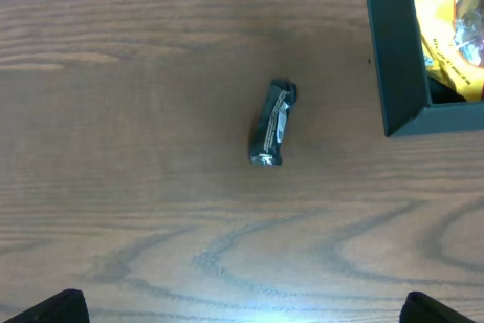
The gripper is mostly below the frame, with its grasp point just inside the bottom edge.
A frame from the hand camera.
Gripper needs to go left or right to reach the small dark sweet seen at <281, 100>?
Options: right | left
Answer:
right
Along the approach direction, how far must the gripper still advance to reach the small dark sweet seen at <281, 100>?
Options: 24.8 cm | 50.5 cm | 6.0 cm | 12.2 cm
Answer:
24.8 cm
